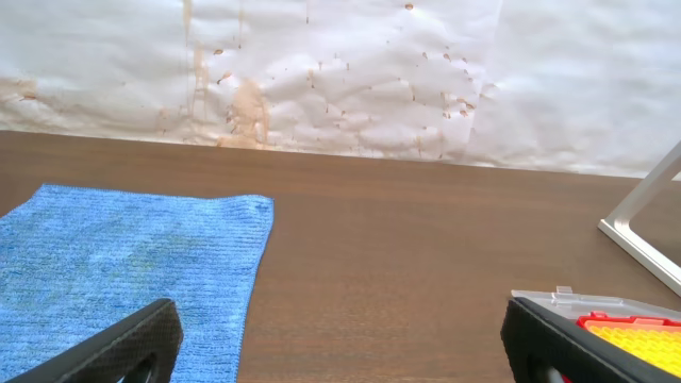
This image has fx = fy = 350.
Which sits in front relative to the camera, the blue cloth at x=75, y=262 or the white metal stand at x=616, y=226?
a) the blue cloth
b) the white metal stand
a
